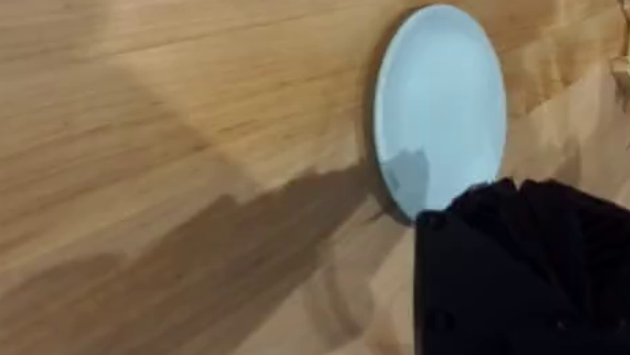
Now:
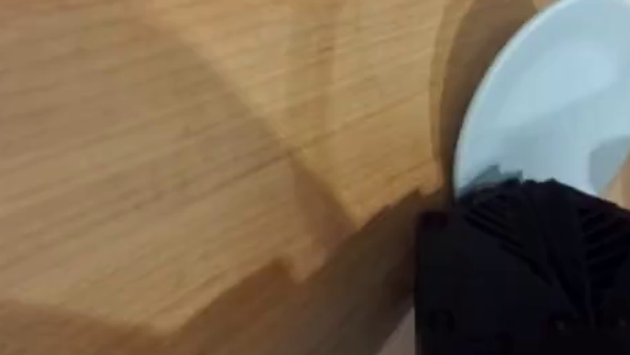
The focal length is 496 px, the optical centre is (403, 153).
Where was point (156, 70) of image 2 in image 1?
out of view
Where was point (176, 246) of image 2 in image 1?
[58, 97]
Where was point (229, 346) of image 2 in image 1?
[113, 191]
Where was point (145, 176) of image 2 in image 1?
[26, 36]
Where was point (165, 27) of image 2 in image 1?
out of view
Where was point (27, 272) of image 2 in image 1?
out of view
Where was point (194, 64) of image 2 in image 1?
out of view
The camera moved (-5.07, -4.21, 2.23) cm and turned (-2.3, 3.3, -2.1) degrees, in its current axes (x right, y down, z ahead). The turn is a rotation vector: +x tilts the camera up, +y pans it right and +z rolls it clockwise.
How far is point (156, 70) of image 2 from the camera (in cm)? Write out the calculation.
Same point in image 1: out of view, so can't triangulate
Estimated depth: about 9.5 cm
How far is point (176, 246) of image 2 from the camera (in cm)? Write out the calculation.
Same point in image 1: (58, 97)
Lens distortion: small
With the camera's turn undone = (58, 97) rotated by (2.3, -3.3, 2.1) degrees = (14, 60)
Disparity in y = 60 - 246 = -186 px
Pixels from centre = 60 - 153 = -93 px
Depth = (focal length * move down - pixels from centre * move ahead) / disparity = (496 * (-4.21) - (-93) * 2.23) / (-186) = (-2088.16 - (-207.39)) / (-186) = -1880.77 / (-186) = 10.1 cm
